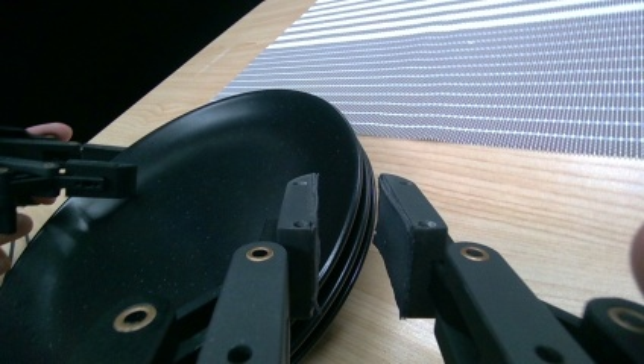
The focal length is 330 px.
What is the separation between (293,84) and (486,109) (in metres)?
0.194

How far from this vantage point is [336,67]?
1.091 ft

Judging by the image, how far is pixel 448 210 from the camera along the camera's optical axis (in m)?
0.176

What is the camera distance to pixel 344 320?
15.5 cm

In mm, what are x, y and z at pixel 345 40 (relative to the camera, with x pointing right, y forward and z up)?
(28, 370, 161)

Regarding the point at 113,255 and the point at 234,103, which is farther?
the point at 234,103

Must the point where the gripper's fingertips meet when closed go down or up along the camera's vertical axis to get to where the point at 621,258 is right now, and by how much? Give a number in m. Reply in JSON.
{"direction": "down", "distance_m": 0.022}

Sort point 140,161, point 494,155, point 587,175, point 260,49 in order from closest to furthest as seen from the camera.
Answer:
1. point 587,175
2. point 494,155
3. point 140,161
4. point 260,49

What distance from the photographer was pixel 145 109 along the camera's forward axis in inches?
18.14

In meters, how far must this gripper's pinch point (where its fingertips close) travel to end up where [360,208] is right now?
0.023

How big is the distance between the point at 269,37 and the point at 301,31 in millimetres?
59

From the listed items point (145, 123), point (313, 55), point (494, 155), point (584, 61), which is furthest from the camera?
point (145, 123)

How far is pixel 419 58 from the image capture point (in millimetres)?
289

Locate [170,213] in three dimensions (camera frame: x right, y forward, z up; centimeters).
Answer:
(-10.5, 23.2, -2.1)

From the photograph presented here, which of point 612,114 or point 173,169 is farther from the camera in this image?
point 173,169

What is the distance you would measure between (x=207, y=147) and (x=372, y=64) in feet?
0.560

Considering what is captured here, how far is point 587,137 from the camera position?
176 mm

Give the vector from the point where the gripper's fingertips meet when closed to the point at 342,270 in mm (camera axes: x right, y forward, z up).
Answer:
(-2, 1, -22)

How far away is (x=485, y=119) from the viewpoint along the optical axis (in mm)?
211

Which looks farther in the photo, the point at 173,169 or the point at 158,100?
the point at 158,100

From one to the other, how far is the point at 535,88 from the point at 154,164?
0.278 metres

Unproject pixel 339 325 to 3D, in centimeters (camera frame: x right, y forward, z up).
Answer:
(0.9, 15.5, -6.7)

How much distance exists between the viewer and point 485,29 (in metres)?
0.284

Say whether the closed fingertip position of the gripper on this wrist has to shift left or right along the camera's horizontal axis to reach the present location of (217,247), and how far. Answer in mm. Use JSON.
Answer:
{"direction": "left", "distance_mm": 72}

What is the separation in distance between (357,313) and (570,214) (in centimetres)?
10.9

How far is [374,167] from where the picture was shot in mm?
217

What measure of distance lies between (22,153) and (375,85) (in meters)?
0.268
